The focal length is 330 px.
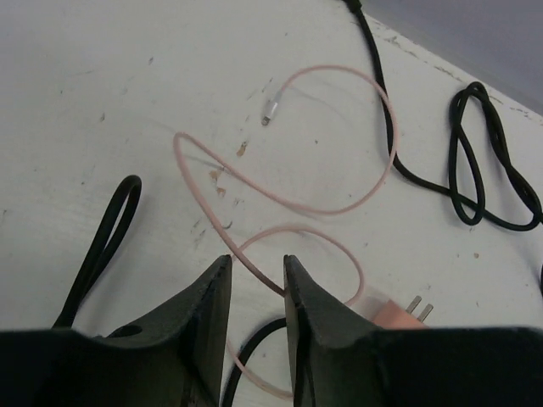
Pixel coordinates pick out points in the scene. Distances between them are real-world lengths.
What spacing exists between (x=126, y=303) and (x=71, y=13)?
225 mm

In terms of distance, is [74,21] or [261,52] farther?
[261,52]

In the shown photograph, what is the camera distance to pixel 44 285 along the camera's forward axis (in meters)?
0.21

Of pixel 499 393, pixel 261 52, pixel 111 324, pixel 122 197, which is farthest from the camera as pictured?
pixel 261 52

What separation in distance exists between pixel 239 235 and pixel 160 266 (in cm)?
6.2

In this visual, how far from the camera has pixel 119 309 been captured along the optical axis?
0.22 m

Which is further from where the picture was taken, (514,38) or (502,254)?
(514,38)

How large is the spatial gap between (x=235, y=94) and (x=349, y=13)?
0.541 feet

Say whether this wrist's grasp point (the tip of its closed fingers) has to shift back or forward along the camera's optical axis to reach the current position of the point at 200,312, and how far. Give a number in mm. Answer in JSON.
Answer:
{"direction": "back", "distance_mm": 64}

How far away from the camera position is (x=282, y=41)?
0.31 meters

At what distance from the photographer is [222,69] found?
0.933 ft

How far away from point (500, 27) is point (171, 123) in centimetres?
36.5

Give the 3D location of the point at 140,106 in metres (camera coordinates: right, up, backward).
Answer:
(-0.106, 0.078, -0.256)

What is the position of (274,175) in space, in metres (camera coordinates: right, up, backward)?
(-0.002, 0.026, -0.279)

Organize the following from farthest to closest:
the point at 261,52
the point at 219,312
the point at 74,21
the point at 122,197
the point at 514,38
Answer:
the point at 514,38 → the point at 261,52 → the point at 74,21 → the point at 122,197 → the point at 219,312

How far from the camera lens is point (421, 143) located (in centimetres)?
33.6

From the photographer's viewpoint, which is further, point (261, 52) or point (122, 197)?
point (261, 52)

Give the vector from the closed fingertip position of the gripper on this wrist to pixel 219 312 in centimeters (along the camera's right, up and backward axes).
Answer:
(-1.0, -0.9, 4.3)

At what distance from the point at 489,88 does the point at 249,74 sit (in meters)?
0.30

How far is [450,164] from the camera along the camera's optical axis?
33.6cm

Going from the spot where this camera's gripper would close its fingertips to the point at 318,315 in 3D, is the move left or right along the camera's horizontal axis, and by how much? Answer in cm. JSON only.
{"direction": "right", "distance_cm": 1.8}

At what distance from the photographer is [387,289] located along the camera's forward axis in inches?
11.40

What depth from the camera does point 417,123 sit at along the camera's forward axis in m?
0.34

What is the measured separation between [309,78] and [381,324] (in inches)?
8.84

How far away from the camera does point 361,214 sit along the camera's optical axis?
0.30m

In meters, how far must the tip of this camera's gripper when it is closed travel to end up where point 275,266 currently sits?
0.12

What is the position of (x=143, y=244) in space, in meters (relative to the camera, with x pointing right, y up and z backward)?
(-0.096, -0.028, -0.237)
